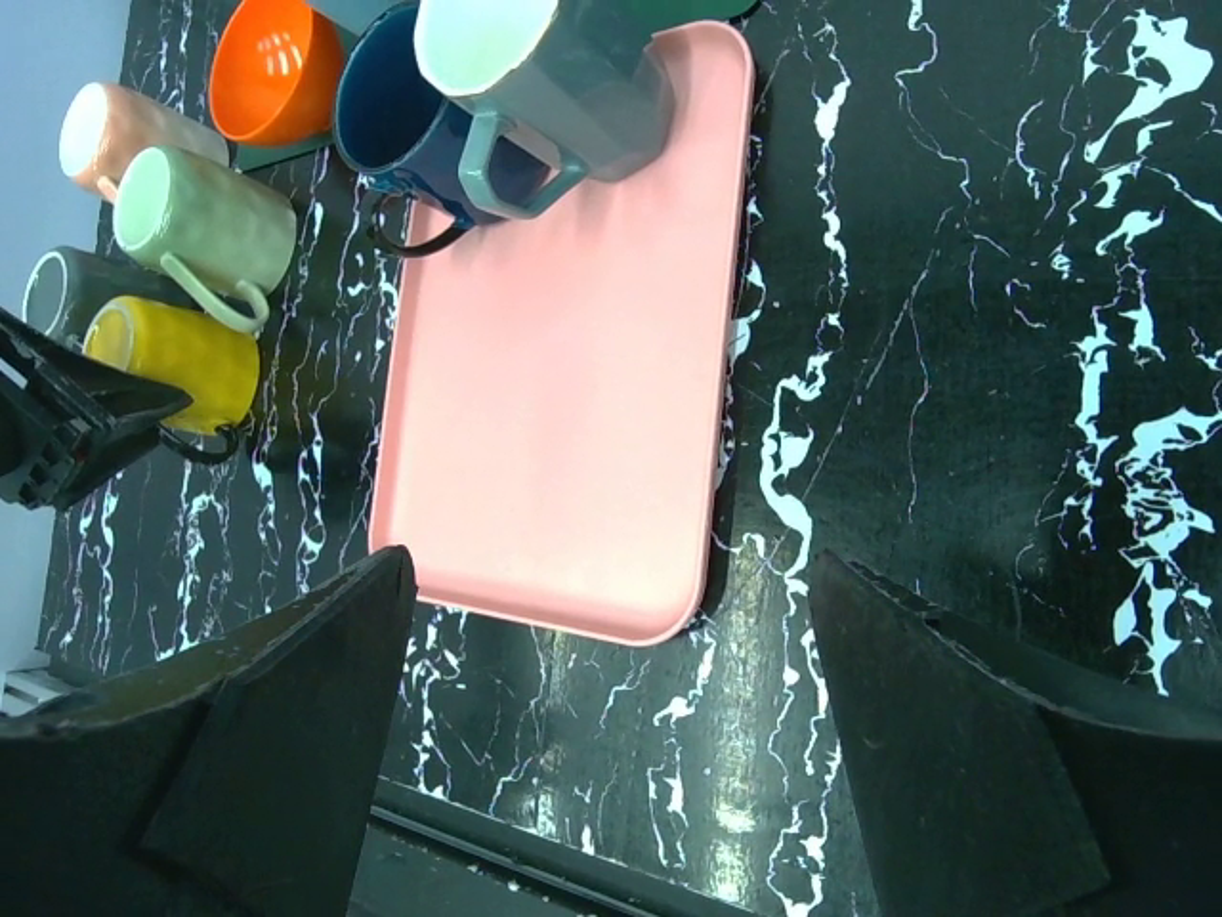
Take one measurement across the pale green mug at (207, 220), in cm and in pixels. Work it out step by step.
Actual size ≈ 8.8 cm
Edge pixels: (177, 282), (233, 171)
Size in pixels = √((233 − 177)² + (282 − 171)²) = 124 px
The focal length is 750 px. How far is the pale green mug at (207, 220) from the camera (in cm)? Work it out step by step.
Distance from the camera = focal length × actual size ÷ size in pixels = 750 × 8.8 ÷ 124 = 53.2 cm
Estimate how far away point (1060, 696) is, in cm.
7.5
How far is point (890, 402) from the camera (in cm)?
31.1
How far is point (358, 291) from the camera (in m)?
0.501
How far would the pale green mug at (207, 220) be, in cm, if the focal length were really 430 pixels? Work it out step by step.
Distance from the camera = focal length × actual size ÷ size in pixels = 430 × 8.8 ÷ 124 = 30.5 cm
